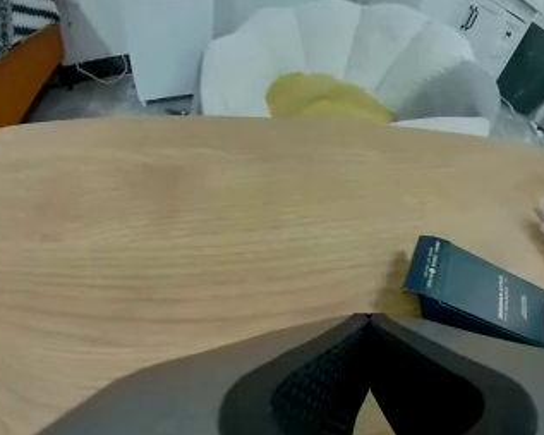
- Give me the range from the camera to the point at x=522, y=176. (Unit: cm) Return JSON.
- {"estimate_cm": 19.4}
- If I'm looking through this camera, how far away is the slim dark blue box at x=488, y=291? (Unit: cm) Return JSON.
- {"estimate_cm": 10.6}
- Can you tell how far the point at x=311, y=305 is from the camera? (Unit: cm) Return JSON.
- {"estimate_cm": 12.8}
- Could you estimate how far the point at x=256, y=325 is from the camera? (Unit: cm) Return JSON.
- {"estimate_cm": 12.3}
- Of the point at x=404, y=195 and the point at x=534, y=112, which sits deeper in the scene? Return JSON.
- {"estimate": "point at x=534, y=112"}
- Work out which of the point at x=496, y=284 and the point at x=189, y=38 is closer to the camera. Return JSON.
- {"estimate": "point at x=496, y=284"}
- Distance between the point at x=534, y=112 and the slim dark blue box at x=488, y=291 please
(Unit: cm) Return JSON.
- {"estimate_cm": 242.4}
